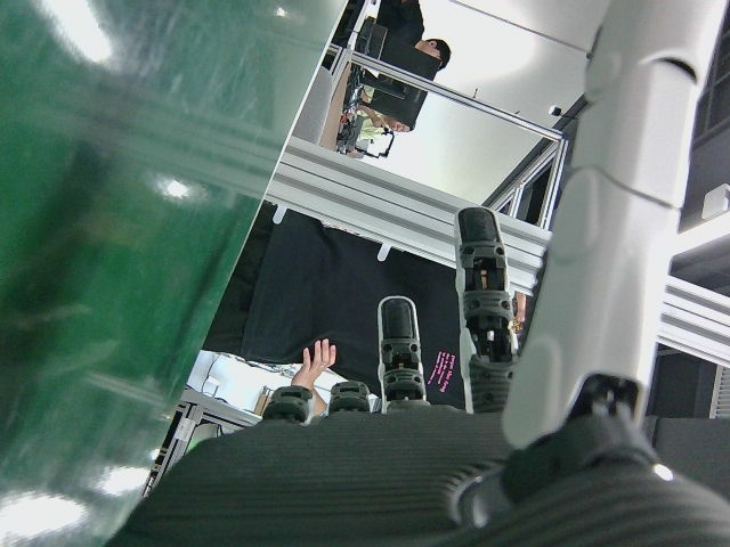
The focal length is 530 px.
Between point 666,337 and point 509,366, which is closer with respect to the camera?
point 509,366

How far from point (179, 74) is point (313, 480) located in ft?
0.314

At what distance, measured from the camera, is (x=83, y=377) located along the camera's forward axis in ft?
0.454

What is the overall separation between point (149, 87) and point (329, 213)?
1.271 feet

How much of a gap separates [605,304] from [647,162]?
2.3 centimetres

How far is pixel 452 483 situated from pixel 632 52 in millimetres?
73

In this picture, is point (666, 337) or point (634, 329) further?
point (666, 337)

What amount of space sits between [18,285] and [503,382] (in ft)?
0.471

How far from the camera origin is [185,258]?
0.191 metres

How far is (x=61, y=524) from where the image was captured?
163mm

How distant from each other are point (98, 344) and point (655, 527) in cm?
13.1

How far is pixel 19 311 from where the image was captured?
97 millimetres

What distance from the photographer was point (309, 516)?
81 millimetres

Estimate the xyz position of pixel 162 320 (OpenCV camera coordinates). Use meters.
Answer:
(-0.074, 0.016, 0.192)

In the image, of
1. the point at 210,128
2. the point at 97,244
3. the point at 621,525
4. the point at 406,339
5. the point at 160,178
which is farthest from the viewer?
the point at 406,339

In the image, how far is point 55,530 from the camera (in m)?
0.160

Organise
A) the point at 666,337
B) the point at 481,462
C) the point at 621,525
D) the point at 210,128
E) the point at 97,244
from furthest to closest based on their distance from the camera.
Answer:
the point at 666,337 → the point at 210,128 → the point at 97,244 → the point at 481,462 → the point at 621,525

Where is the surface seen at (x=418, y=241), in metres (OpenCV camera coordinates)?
(0.048, -0.034, 0.497)

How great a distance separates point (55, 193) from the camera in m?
0.093

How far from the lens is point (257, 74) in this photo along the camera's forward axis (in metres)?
0.188

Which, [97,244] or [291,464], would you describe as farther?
[97,244]

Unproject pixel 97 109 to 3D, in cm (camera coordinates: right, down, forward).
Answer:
(-4.9, -3.0, 9.5)

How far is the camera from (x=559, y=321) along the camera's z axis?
0.079m
